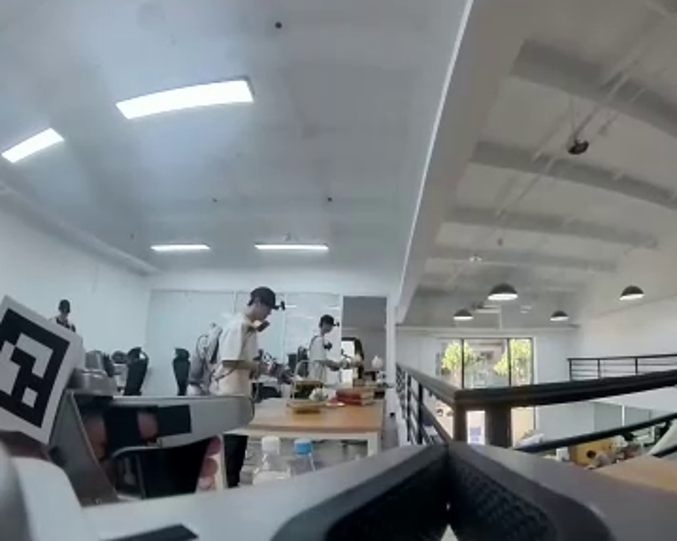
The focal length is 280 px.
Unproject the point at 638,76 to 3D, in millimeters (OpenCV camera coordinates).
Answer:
(2416, -1951, 1419)

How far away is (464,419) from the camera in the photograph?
81.6 centimetres

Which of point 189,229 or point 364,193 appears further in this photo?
point 189,229

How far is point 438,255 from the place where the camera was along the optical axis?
5.609 meters

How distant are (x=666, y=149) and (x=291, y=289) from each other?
651.4 cm

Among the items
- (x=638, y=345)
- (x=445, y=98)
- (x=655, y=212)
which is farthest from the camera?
(x=638, y=345)

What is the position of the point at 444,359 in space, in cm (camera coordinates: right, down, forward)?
(218.1, 190.9, 568.0)

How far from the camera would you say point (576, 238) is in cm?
421.8

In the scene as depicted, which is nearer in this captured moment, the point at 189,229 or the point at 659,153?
the point at 659,153

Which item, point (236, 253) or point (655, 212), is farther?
point (236, 253)

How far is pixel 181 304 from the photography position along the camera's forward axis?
623.9cm

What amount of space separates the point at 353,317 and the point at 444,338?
2046 millimetres

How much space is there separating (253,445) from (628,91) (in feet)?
18.319

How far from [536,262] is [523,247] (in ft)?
1.591

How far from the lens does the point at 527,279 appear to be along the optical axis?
569.4cm

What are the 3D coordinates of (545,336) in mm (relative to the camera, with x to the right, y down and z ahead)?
(4855, 1545, 5502)

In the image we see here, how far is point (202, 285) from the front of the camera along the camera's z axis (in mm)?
6256

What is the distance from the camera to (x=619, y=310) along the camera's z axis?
4189 mm

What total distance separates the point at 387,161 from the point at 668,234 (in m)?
5.692

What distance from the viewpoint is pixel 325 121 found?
10.725 feet

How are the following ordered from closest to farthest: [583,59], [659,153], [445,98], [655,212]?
[445,98]
[583,59]
[659,153]
[655,212]

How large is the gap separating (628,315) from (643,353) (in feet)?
3.026

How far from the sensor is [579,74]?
1732 millimetres
